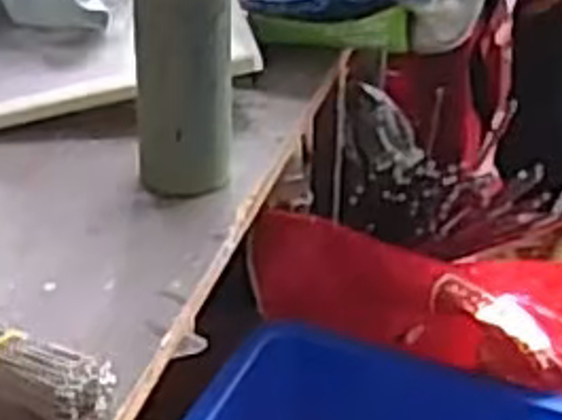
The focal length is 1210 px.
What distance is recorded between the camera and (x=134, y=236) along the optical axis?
0.779 meters

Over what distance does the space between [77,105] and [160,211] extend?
15.1 centimetres

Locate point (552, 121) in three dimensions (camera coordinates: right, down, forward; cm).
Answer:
(31.1, -10.3, 143.1)

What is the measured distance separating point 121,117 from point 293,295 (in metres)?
0.200

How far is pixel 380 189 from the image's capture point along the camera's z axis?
0.906m

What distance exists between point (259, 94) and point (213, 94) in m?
0.165

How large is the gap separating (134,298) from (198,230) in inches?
3.30

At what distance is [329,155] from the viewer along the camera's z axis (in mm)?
1187

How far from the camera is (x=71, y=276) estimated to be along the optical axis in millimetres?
738

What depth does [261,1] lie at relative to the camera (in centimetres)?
97.3

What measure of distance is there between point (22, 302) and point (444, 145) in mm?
989

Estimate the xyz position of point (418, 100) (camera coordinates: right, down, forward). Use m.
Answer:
(0.176, -0.141, 1.571)

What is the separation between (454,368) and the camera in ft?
2.897

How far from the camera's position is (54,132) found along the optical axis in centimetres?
89.2

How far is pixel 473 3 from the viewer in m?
0.964

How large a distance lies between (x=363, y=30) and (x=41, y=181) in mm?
300

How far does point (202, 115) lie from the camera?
79.8cm

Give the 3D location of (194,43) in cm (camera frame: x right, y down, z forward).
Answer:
(-5.5, -10.6, 76.5)
